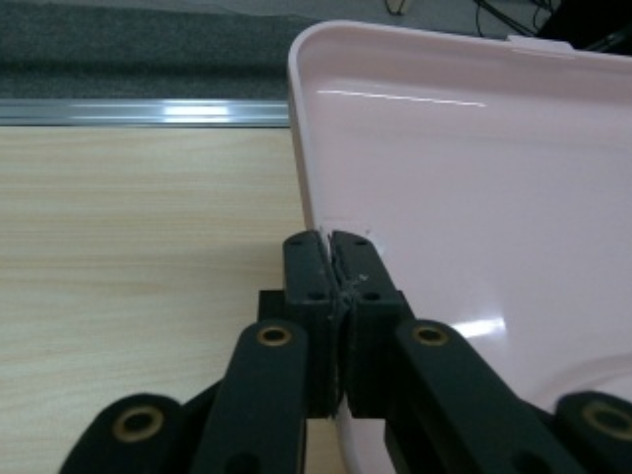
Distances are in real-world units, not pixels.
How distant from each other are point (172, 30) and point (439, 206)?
4.095ft

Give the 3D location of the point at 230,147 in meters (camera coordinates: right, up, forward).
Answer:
(-0.056, 0.058, 0.275)

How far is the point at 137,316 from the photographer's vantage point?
21.0 cm

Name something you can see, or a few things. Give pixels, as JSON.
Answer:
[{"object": "pink lid", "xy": [512, 198]}]

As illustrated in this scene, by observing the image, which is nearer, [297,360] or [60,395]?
[297,360]

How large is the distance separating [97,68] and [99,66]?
0.01 m

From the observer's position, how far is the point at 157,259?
22.8cm

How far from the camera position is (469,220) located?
19.3 centimetres

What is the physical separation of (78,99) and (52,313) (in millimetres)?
1002

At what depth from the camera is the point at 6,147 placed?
24.0 centimetres

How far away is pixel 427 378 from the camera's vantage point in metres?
0.06

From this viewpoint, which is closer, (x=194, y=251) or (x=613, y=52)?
(x=194, y=251)

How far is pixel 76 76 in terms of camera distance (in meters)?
1.05

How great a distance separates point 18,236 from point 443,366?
0.768ft

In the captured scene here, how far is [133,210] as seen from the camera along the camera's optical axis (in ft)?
0.78

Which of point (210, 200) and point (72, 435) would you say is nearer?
point (72, 435)

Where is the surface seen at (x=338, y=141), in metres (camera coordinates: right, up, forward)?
(0.010, 0.043, 0.196)

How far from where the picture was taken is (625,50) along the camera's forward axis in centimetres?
112.7
